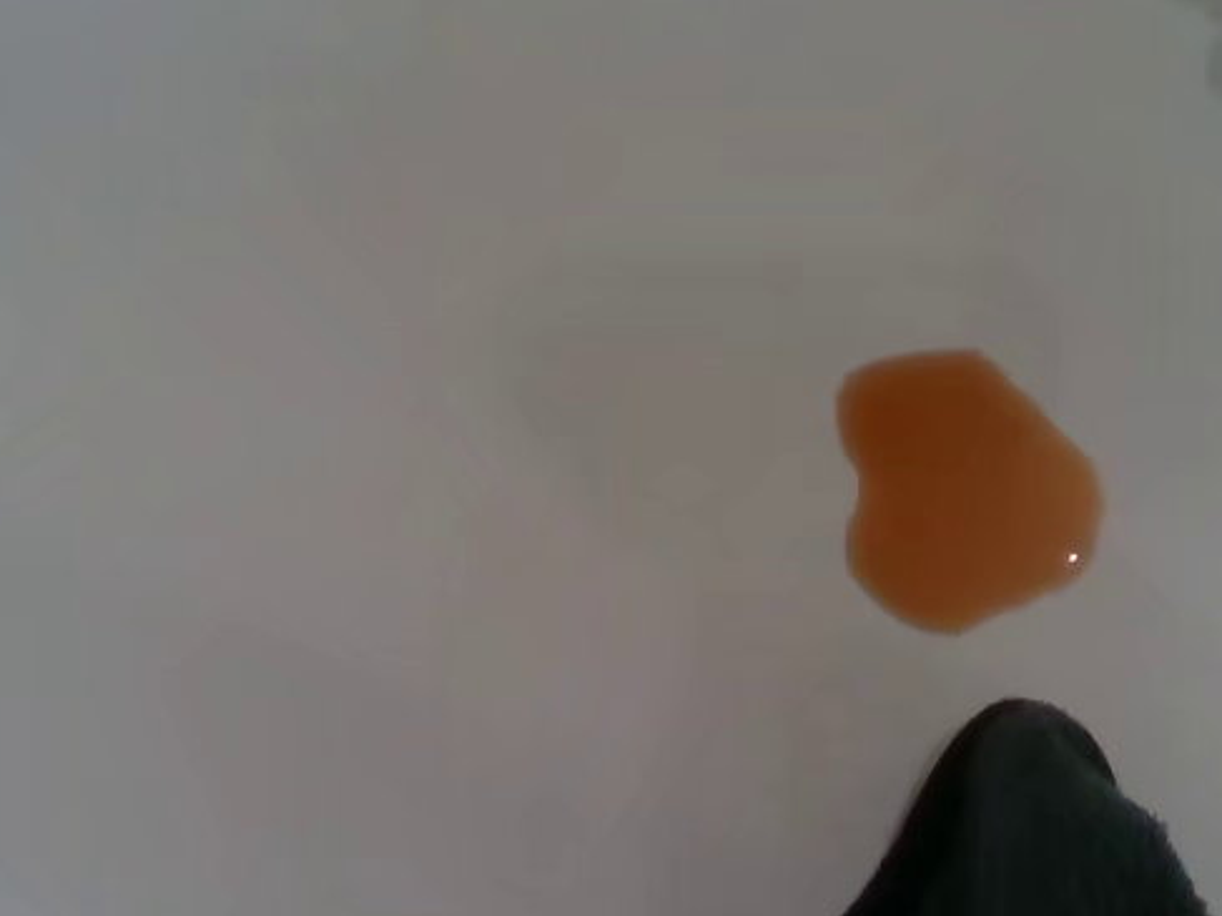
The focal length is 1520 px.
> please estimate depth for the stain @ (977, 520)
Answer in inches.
10.2in.
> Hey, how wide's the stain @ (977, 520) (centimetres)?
Around 4.2cm across.
